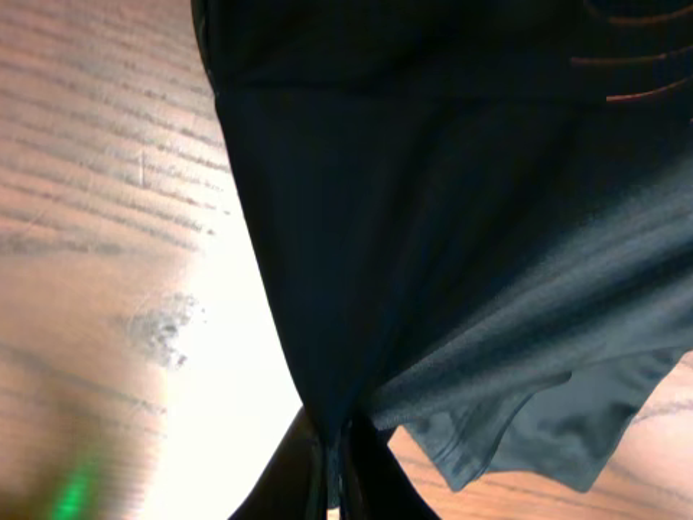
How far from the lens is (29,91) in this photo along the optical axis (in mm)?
131

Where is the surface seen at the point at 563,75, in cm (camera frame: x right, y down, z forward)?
(6.7, -5.7, 14.6)

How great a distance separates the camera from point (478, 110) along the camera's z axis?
5.84 inches

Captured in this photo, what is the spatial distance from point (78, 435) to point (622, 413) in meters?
0.247

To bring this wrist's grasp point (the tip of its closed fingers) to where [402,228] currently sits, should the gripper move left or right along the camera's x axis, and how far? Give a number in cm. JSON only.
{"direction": "right", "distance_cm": 2.3}

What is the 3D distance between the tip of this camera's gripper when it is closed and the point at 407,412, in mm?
104

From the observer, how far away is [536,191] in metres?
0.164

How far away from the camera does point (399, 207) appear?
157 mm

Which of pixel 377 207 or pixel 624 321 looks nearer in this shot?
pixel 377 207

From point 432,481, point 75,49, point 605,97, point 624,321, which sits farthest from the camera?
point 432,481

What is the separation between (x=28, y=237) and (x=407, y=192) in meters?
0.127

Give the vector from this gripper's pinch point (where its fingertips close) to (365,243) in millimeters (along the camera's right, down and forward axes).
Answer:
(10, -39, 63)

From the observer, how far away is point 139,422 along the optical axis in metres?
0.198

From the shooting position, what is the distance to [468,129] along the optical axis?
0.495 ft

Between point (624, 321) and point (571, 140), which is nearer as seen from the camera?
point (571, 140)

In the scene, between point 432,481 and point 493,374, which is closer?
point 493,374

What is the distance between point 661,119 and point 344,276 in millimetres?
118

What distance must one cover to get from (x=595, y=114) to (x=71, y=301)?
192 mm

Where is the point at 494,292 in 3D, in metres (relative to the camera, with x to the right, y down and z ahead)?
(0.055, 0.012, 0.176)

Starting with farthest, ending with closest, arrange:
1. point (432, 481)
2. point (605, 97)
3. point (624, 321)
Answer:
point (432, 481) > point (624, 321) > point (605, 97)

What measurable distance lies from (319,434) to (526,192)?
11.9 centimetres

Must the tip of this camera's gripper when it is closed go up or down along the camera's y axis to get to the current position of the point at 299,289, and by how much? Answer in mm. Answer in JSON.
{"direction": "up", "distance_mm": 24}

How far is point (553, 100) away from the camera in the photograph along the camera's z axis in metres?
0.150

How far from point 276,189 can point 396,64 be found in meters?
0.052

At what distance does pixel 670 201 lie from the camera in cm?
17.0

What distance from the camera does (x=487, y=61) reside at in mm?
141

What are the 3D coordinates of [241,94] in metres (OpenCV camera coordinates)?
(-0.031, -0.049, 0.138)
